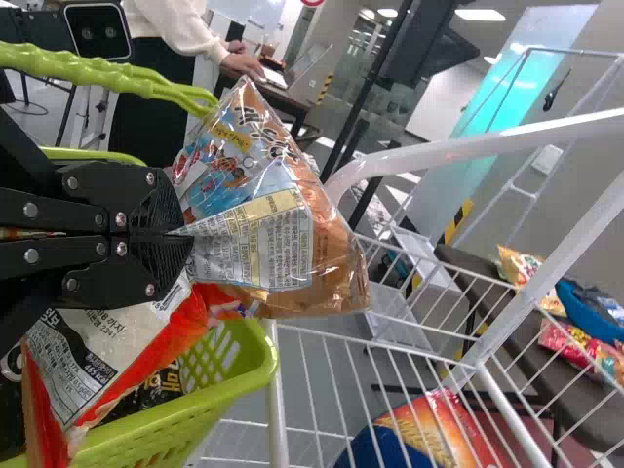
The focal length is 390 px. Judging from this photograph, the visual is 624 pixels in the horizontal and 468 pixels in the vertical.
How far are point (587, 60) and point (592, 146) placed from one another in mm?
349

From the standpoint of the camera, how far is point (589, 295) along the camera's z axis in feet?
4.399

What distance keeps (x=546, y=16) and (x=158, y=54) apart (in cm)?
198.8

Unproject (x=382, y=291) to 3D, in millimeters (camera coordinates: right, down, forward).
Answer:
(386, 347, 2244)

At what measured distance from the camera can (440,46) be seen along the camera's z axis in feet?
6.135

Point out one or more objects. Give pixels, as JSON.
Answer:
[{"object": "crumpled bag", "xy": [273, 229]}]

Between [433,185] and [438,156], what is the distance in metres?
2.404

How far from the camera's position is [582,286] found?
4.599ft

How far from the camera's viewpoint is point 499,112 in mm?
2036

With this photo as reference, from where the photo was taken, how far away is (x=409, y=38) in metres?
1.824

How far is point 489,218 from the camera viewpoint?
171.5 cm

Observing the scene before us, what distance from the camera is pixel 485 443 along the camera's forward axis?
33.8 centimetres

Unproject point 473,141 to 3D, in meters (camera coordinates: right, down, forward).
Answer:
(0.121, -0.069, 0.294)

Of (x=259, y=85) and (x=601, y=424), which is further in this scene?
(x=259, y=85)

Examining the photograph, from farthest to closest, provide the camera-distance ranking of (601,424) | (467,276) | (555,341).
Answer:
(467,276) → (555,341) → (601,424)

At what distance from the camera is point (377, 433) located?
34.8cm

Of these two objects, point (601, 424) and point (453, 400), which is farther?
point (601, 424)

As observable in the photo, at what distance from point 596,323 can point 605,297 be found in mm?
258
